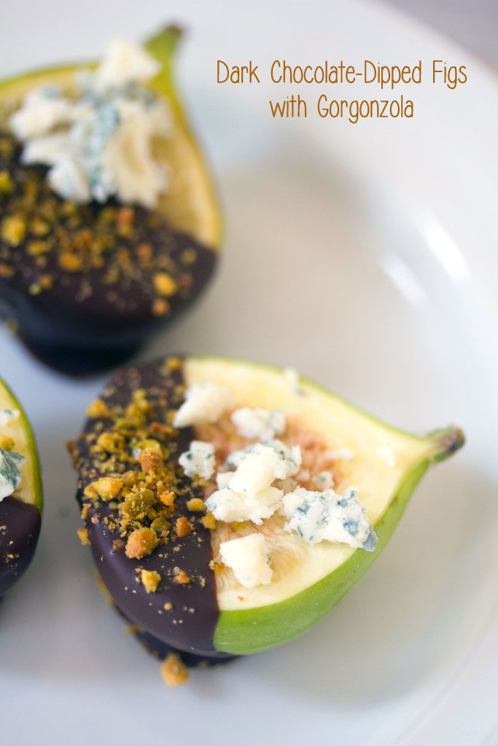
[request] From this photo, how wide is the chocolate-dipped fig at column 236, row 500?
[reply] Around 4.1 cm
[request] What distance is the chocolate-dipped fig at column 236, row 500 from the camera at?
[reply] Around 16.0 cm
